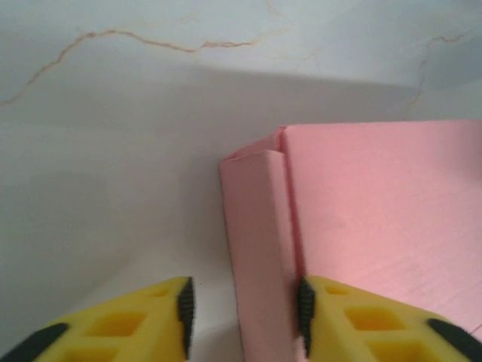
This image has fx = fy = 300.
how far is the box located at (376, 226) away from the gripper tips About 55 mm
